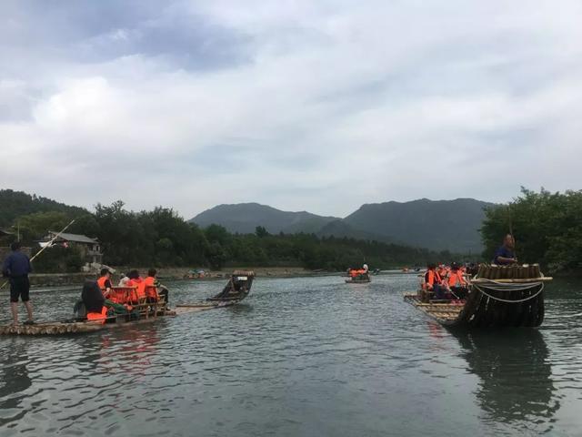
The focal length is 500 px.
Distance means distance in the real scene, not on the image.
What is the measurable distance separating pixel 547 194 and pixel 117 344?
80.0 m

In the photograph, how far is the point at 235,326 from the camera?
20.4 m

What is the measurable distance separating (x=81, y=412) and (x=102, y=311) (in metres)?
11.1

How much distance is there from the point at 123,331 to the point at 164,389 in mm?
9070

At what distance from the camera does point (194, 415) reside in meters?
8.28

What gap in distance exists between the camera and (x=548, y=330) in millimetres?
17125

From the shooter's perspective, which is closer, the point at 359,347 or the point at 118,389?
the point at 118,389

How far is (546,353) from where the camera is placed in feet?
42.2

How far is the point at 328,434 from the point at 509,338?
33.0 feet

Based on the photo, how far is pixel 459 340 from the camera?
15.2 meters

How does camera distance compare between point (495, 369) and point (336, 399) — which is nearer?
point (336, 399)

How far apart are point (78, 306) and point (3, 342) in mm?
3713

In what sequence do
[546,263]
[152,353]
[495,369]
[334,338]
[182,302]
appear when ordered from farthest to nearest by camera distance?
[546,263] → [182,302] → [334,338] → [152,353] → [495,369]

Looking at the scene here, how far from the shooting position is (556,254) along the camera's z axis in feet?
201

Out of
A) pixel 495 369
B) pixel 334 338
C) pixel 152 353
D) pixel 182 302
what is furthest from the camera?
pixel 182 302

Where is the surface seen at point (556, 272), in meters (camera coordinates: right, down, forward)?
(34.31, 7.00, 64.19)

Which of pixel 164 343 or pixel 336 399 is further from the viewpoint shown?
pixel 164 343

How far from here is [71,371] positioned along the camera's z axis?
11.6 metres

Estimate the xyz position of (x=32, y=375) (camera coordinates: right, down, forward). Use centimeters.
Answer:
(-587, 356, 1125)

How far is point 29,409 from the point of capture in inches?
342

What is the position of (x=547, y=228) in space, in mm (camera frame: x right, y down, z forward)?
(34221, 1272, 66062)

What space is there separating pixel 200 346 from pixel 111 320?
574 centimetres

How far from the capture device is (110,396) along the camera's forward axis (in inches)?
371
